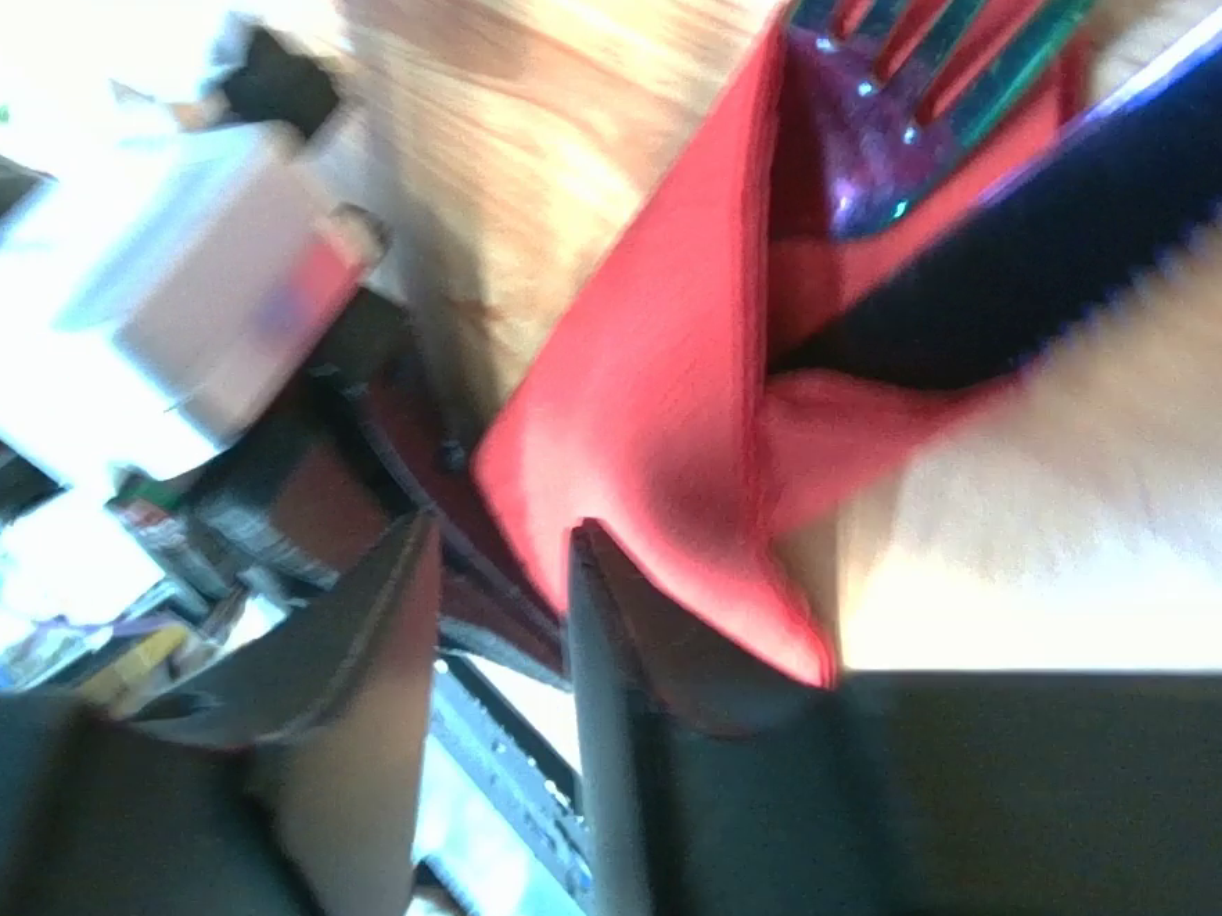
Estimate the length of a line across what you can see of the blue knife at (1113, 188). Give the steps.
Actual span: about 1.4 cm
Edge pixels: (1071, 134), (1166, 257)
Apparent span = sqrt((1166 - 1071)^2 + (257 - 134)^2) = 155 px
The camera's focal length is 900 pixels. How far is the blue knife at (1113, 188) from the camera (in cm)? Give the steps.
Distance from the camera = focal length * actual span / apparent span = 900 * 1.4 / 155 = 8.1 cm
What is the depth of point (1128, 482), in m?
0.096
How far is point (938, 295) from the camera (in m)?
0.100
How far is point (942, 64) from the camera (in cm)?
8.5
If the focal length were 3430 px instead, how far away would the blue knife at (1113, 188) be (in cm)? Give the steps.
Distance from the camera = focal length * actual span / apparent span = 3430 * 1.4 / 155 = 31.0 cm
